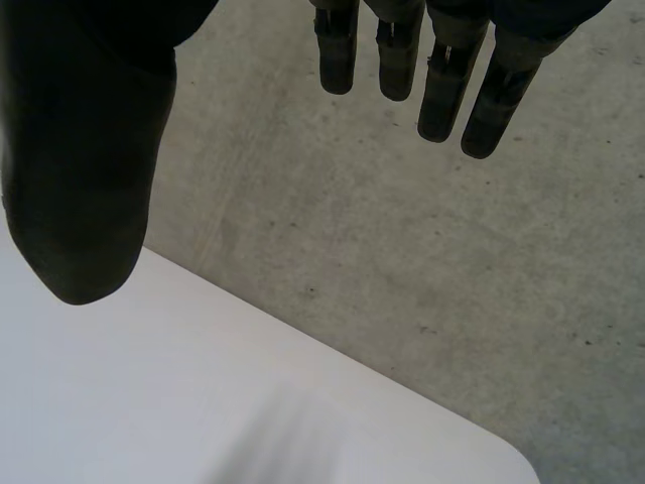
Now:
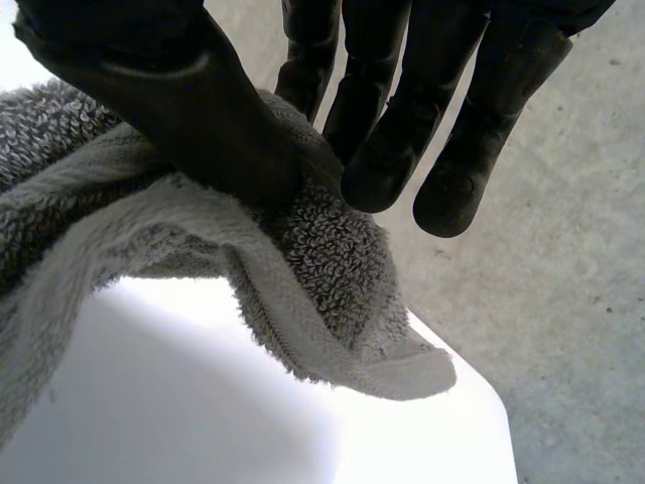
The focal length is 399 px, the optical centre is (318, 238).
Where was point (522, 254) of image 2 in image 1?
[497, 312]
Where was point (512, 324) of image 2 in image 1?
[509, 378]
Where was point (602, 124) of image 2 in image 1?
[525, 188]
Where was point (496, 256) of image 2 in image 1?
[475, 320]
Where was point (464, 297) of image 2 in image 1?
[458, 365]
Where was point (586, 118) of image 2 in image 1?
[511, 185]
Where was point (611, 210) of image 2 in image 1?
[558, 256]
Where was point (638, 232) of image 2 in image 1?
[586, 269]
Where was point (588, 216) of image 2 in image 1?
[541, 265]
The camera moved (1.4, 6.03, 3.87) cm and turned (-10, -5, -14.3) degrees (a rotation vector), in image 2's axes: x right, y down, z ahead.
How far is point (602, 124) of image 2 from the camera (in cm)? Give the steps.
Same point in image 1: (525, 188)
Lens distortion: small
Without the rotation = (525, 188) rotated by (10, 5, 14.3) degrees = (593, 174)
Disparity in y = 174 − 124 = 50 px
Pixels from centre = 174 − 238 = -64 px
Depth = (focal length × move down − pixels from centre × move ahead) / disparity = (399 × 6.03 − (-64) × 3.87) / 50 = (2405.97 − (-247.68)) / 50 = 2653.65 / 50 = 53.1 cm
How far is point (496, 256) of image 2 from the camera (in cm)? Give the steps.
Same point in image 1: (475, 320)
Lens distortion: small
Without the rotation = (475, 320) rotated by (10, 5, 14.3) degrees = (494, 292)
Disparity in y = 292 − 256 = 36 px
Pixels from centre = 292 − 238 = 54 px
Depth = (focal length × move down − pixels from centre × move ahead) / disparity = (399 × 6.03 − 54 × 3.87) / 36 = (2405.97 − 208.98) / 36 = 2196.99 / 36 = 61.0 cm
